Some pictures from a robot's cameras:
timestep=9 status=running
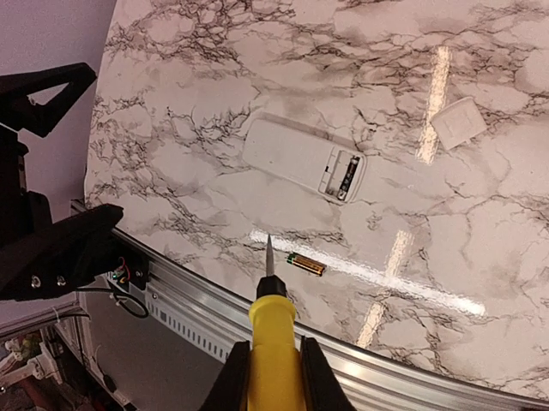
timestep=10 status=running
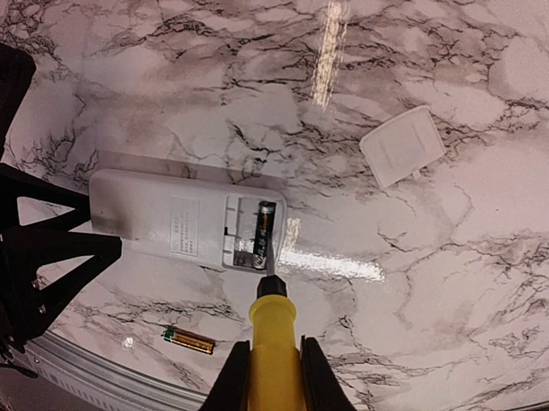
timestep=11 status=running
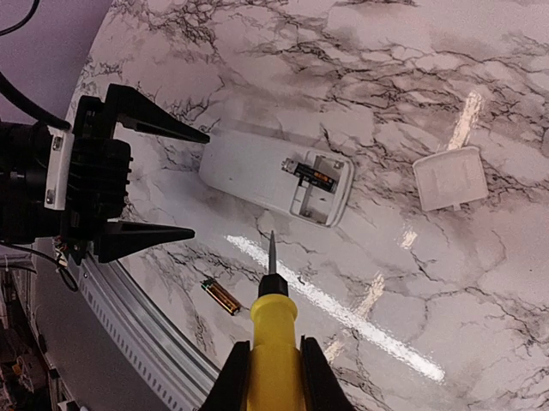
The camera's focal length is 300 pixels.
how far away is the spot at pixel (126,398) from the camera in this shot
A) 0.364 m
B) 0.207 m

A

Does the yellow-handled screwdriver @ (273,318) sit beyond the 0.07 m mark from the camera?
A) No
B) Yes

B

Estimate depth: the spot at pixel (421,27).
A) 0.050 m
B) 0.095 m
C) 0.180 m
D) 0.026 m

C

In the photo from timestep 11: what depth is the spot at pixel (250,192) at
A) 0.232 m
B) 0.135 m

A

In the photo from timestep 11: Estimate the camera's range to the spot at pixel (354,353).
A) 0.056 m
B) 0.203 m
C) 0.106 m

B

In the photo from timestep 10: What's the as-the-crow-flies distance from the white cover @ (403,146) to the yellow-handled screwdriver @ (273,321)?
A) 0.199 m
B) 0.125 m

B

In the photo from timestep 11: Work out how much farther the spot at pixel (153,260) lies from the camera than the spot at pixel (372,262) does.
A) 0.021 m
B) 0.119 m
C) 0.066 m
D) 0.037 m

B

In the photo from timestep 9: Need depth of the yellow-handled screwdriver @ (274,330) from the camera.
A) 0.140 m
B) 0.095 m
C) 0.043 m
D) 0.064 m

B

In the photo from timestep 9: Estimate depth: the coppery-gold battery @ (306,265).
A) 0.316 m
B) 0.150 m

A

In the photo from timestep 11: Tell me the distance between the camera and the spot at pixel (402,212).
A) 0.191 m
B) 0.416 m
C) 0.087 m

A

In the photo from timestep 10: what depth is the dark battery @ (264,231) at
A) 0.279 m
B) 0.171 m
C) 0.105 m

B

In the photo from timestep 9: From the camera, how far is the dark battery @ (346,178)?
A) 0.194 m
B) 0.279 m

B

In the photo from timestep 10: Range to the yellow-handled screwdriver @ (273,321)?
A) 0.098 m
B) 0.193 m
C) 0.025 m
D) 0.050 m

A

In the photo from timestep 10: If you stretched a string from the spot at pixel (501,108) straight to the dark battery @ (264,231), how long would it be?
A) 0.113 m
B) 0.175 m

B

